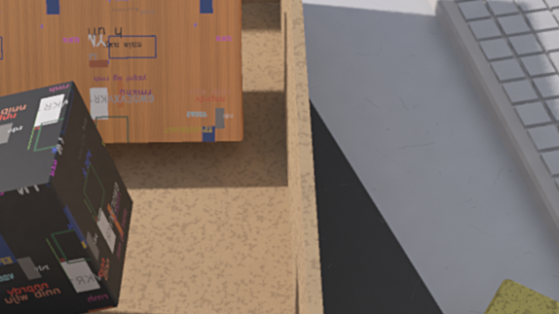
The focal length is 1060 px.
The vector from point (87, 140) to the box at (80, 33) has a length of 5 inches.
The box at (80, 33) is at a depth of 22 inches.
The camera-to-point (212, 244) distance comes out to 22 inches.
